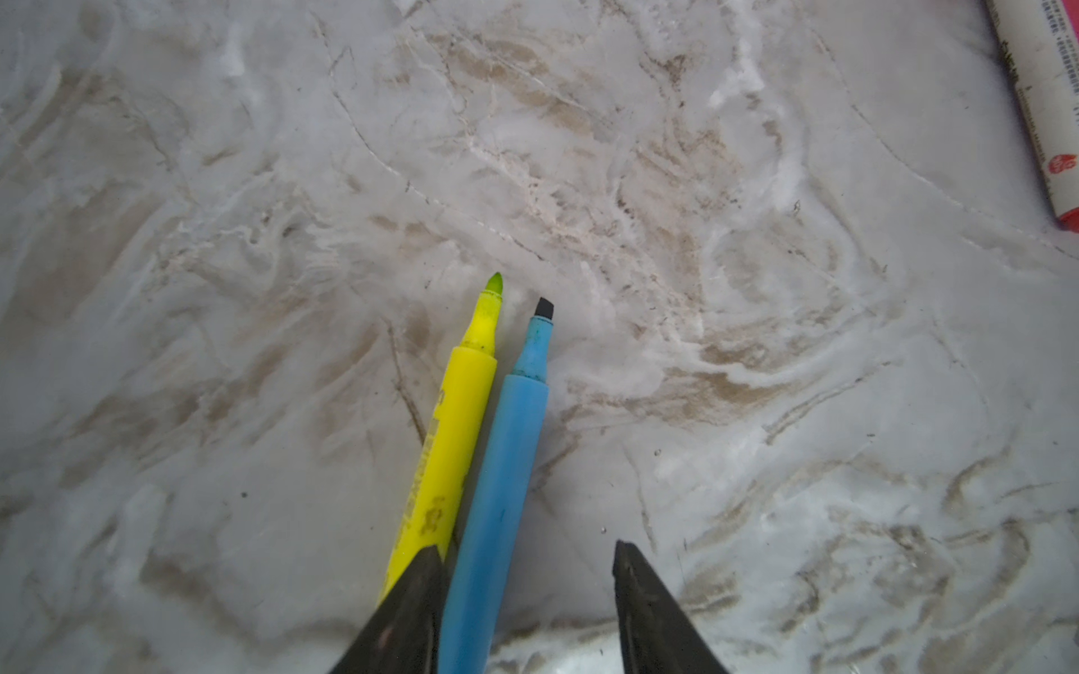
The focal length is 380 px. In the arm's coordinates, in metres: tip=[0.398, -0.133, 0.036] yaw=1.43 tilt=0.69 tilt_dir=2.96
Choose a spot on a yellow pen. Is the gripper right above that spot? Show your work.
Yellow pen: at (461, 420)
Where the gripper would land: (527, 547)
Offset right in the image ≈ -0.019 m
Offset up in the image ≈ 0.037 m
Image right, in the arm's axes = (cos(yaw), sin(yaw)) = (cos(1.43), sin(1.43)) = (0.140, 0.990)
Image up, in the arm's axes = (-sin(yaw), cos(yaw)) = (-0.990, 0.140)
Move = offset right × image right + offset up × image up = -0.019 × (0.140, 0.990) + 0.037 × (-0.990, 0.140) = (-0.039, -0.014) m
Goal = tip + move = (0.398, -0.133) + (-0.039, -0.014) = (0.359, -0.147) m
Distance to move = √((-0.039)² + (-0.014)²) = 0.041 m
Lined up (within 0.02 m)? 0.041 ≥ 0.02, so no
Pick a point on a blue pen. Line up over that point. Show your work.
Blue pen: at (507, 467)
Where the gripper would land: (527, 547)
Offset right in the image ≈ -0.005 m
Offset up in the image ≈ 0.023 m
Image right, in the arm's axes = (cos(yaw), sin(yaw)) = (cos(1.43), sin(1.43)) = (0.140, 0.990)
Image up, in the arm's axes = (-sin(yaw), cos(yaw)) = (-0.990, 0.140)
Move = offset right × image right + offset up × image up = -0.005 × (0.140, 0.990) + 0.023 × (-0.990, 0.140) = (-0.023, -0.002) m
Goal = tip + move = (0.398, -0.133) + (-0.023, -0.002) = (0.375, -0.135) m
Distance to move = √((-0.023)² + (-0.002)²) = 0.023 m
Lined up already (within 0.02 m)? 0.023 ≥ 0.02, so no
